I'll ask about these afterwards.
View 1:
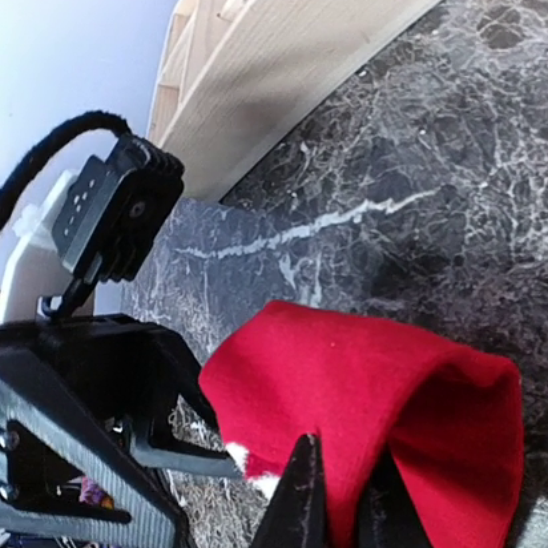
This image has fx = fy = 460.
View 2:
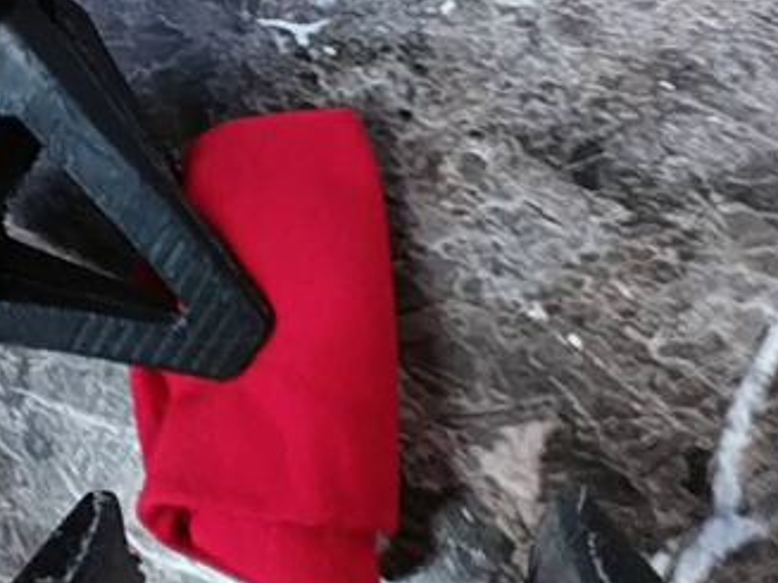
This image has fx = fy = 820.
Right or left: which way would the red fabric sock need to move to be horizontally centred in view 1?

left

